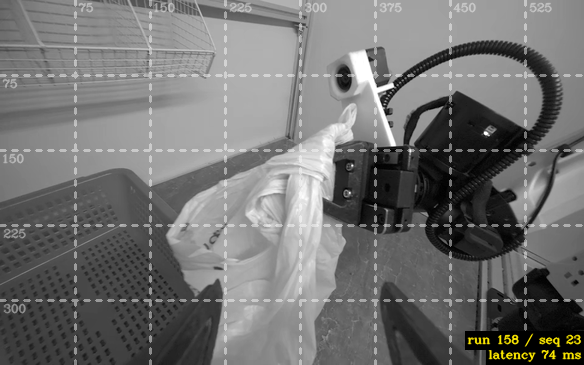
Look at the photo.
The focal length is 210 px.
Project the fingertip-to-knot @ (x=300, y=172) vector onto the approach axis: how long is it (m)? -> about 0.059 metres
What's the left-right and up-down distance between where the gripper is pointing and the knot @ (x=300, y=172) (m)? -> right by 0.005 metres, then up by 0.032 metres
